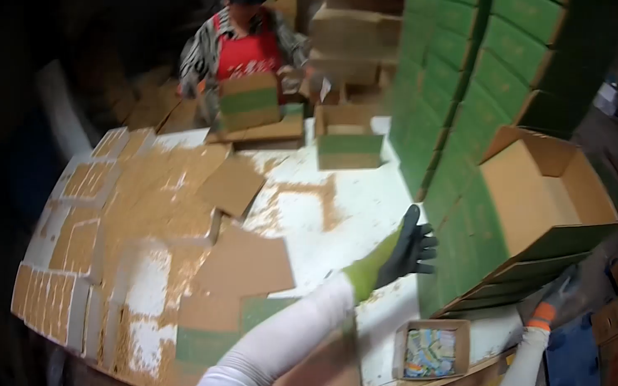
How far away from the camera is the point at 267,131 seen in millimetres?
1089

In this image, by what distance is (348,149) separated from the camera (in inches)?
37.97

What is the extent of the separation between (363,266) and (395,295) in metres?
0.443

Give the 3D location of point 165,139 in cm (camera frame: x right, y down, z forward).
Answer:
(-83.3, -28.9, 127.9)

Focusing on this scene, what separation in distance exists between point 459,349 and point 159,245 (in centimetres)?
98.7

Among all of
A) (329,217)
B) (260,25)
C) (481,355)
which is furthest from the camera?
(260,25)

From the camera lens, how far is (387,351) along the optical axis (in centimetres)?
57.1

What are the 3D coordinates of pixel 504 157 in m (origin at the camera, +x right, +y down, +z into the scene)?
(0.309, -0.054, 0.316)

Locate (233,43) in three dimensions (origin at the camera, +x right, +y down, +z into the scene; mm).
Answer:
(-376, -686, 1013)

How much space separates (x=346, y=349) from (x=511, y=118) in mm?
624

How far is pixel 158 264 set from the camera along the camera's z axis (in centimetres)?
77.0

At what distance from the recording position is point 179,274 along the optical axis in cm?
74.8

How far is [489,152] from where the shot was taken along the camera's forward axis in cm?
34.6

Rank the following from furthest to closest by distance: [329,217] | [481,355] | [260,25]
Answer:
1. [260,25]
2. [329,217]
3. [481,355]

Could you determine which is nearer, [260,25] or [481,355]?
[481,355]

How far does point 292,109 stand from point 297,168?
0.380 meters

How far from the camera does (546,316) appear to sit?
0.880ft

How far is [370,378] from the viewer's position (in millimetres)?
531

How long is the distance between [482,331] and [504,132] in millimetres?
612

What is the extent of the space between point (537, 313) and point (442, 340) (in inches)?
11.43

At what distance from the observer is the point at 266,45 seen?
106.6 cm

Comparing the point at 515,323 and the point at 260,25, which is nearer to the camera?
the point at 515,323
